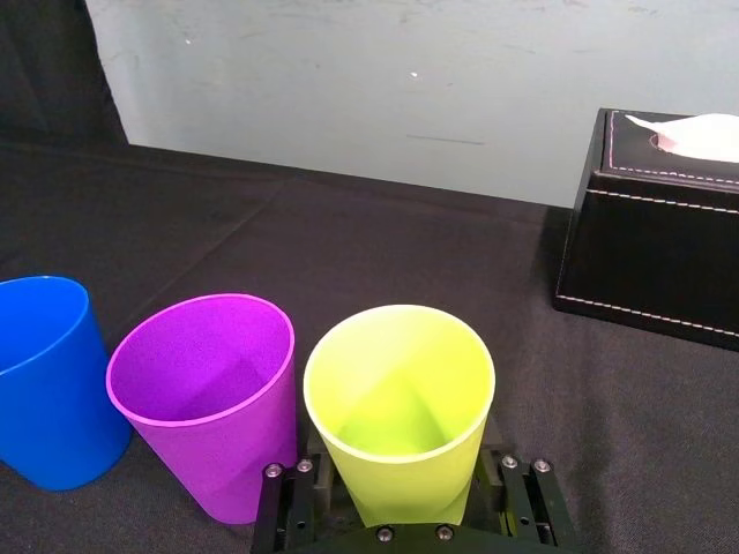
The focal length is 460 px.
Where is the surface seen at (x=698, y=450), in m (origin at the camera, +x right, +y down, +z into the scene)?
(0.154, 0.079, 0.215)

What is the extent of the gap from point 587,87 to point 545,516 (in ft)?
1.917

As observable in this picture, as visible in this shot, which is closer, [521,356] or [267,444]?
[267,444]

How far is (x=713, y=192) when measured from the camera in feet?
0.732

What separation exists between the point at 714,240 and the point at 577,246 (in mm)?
66

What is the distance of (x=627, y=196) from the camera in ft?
0.787

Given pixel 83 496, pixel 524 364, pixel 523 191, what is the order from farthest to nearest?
pixel 523 191 > pixel 524 364 > pixel 83 496

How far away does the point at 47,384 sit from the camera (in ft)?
0.543

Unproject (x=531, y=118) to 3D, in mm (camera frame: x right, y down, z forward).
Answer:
(216, -228, 619)

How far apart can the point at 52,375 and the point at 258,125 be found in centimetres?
71.4

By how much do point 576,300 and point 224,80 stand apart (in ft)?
2.356

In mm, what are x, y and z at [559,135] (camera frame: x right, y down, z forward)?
(253, -204, 618)

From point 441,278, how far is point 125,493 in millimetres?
227

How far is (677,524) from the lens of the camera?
0.188m

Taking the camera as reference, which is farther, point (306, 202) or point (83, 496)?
point (306, 202)

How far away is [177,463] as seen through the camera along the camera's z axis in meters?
0.155

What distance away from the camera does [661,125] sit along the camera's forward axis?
0.919ft

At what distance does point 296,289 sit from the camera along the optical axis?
1.057 ft

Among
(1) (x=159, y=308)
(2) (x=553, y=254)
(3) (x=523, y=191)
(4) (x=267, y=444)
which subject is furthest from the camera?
(3) (x=523, y=191)

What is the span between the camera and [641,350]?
267mm

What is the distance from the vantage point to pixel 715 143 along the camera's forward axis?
0.845 ft

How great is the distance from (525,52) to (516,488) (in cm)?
58.5
